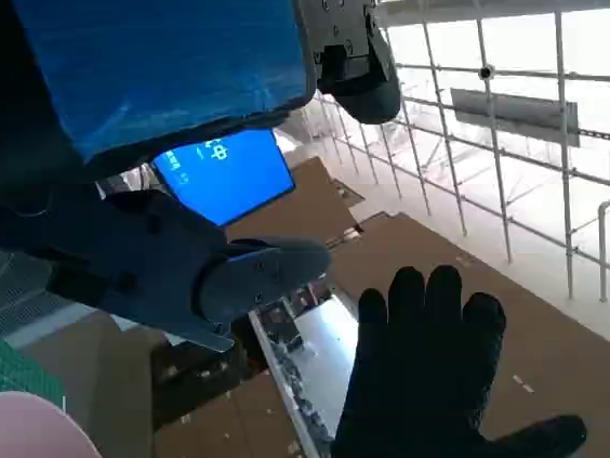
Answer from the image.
farther item, the spot at pixel (507, 66) vs the spot at pixel (340, 278): the spot at pixel (340, 278)
farther item, the spot at pixel (406, 68) vs the spot at pixel (185, 194): the spot at pixel (406, 68)
farther item, the spot at pixel (558, 81) vs the spot at pixel (507, 409): the spot at pixel (558, 81)
the spot at pixel (562, 256) depth from viewpoint: 3.11 m
